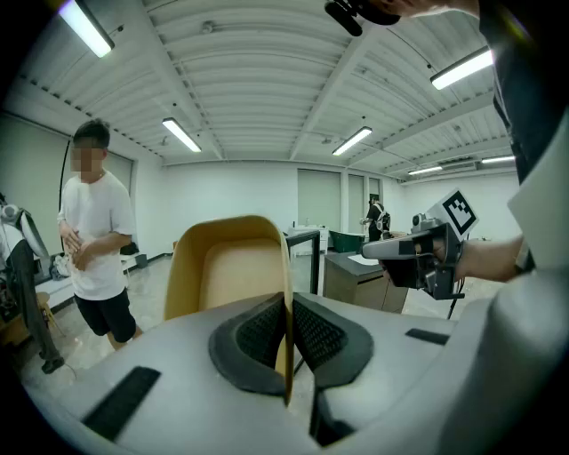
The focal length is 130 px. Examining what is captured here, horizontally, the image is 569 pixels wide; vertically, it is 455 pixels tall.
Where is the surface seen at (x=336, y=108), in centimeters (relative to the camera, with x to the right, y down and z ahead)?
(90.6, -212.7, 187.8)

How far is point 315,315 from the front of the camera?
7.3 centimetres

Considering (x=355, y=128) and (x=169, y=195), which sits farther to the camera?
(x=169, y=195)

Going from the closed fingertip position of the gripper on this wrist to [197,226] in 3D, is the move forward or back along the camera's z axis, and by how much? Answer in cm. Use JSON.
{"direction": "forward", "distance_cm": 3.9}

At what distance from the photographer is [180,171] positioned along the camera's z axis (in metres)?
3.33

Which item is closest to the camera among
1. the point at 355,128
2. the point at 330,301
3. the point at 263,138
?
the point at 330,301

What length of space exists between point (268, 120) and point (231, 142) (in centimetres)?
132.6

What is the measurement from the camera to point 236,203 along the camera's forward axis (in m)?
3.83

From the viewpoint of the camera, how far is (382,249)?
0.571ft

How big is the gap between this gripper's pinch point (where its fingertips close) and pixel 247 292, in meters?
0.06

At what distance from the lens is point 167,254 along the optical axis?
3.32 meters

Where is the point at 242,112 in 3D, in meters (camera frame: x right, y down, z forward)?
(-0.810, -2.112, 1.974)

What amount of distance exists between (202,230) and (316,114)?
107.15 inches

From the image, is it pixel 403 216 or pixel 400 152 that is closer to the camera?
pixel 400 152

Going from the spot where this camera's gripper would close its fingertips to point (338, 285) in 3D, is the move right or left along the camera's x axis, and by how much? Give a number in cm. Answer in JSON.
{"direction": "right", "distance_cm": 45.1}

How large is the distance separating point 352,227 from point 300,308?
5325 mm

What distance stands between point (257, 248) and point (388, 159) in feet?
17.71

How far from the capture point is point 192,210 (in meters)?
3.51

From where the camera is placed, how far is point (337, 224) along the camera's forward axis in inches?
188.40

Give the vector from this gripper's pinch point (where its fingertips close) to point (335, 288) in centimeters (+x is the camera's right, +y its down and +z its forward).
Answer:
(44.6, 51.7, 102.2)

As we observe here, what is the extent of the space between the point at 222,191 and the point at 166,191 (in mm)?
1815

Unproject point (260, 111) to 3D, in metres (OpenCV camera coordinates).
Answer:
(-0.481, -2.126, 2.009)

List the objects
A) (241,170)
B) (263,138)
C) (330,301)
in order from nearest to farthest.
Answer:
1. (330,301)
2. (263,138)
3. (241,170)

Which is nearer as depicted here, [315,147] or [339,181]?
[315,147]

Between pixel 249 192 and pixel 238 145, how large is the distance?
4.537ft

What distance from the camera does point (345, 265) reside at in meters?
1.06

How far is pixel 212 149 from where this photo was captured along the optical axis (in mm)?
2981
